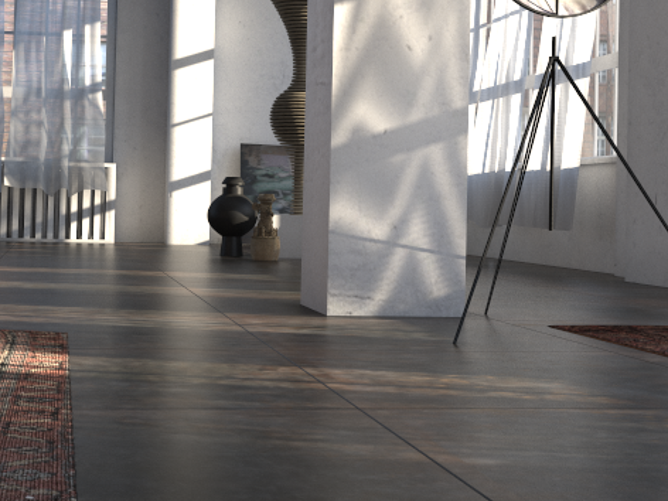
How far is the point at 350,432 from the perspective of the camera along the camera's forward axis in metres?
2.52

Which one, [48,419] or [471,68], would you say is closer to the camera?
[48,419]

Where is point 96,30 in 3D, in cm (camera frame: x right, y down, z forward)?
(-257, -239, 1337)

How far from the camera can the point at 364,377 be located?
333 centimetres

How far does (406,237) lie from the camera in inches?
206

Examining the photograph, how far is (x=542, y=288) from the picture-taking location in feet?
24.5

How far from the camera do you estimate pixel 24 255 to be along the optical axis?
989 cm

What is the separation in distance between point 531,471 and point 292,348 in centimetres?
180

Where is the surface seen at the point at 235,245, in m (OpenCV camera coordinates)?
(-0.85, -0.04, 10.86)

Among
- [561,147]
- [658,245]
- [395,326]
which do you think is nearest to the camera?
[395,326]

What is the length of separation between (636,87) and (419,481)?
6634 mm

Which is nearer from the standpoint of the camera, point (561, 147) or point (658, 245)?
point (658, 245)

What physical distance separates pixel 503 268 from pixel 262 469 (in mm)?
7892

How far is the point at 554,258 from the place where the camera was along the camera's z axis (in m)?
10.5

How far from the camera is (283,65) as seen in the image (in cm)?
1409

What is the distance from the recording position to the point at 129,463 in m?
2.14

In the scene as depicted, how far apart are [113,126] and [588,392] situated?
11070 mm

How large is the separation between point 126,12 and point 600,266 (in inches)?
257

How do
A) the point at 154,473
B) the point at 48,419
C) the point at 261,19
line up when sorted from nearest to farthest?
1. the point at 154,473
2. the point at 48,419
3. the point at 261,19

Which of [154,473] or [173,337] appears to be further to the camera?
[173,337]

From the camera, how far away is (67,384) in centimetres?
302

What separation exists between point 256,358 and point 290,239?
703 cm

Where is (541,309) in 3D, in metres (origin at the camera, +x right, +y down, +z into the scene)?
(0.94, 0.26, 5.84)
